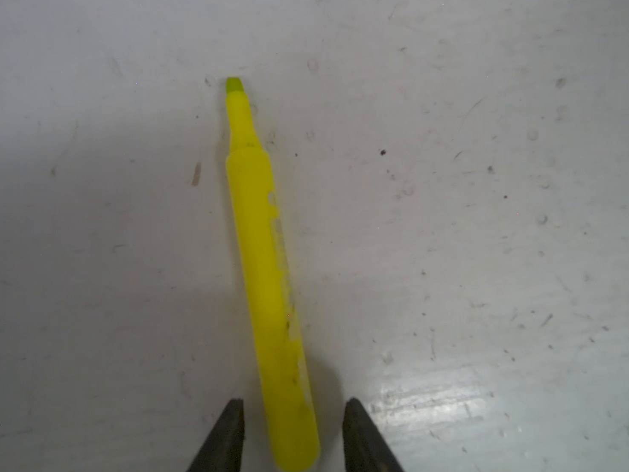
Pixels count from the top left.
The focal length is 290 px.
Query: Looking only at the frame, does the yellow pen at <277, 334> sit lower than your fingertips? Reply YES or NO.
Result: NO
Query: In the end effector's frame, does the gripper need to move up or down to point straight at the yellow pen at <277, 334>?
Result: up
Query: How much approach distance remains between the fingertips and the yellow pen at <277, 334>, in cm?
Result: approximately 0.7 cm
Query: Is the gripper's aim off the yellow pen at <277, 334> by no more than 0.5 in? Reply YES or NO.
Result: NO
